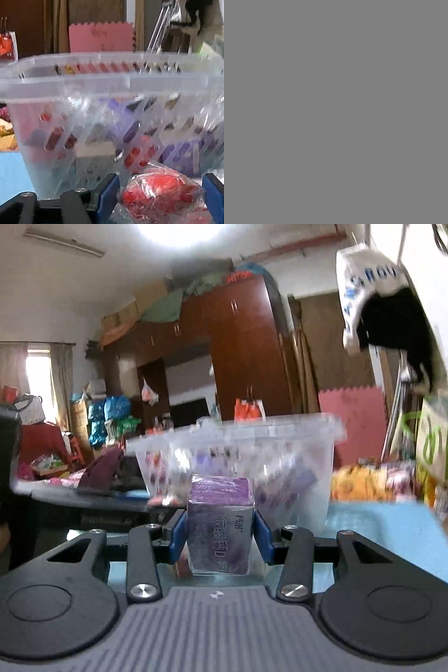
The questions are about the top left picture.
Pixel <50, 163> vs pixel <80, 81>: how much deeper into the scene is the first? (in m)
Answer:
Approximately 0.034 meters.
Pixel <31, 190> vs the translucent slotted plastic basket near <127, 83>: how much deeper into the scene is the first? (in m)
Answer:
Approximately 0.076 meters.
Pixel <94, 41> vs pixel <42, 188>: how much deeper into the scene is the first? (in m)
Answer:
Approximately 2.447 meters.
Please tell me the depth of pixel <180, 127> as seen from the camera. (in m)
Answer:
0.211 meters, roughly.
What's the range from the camera to pixel <71, 137>? (in m)
Answer:
Maybe 0.198 meters.
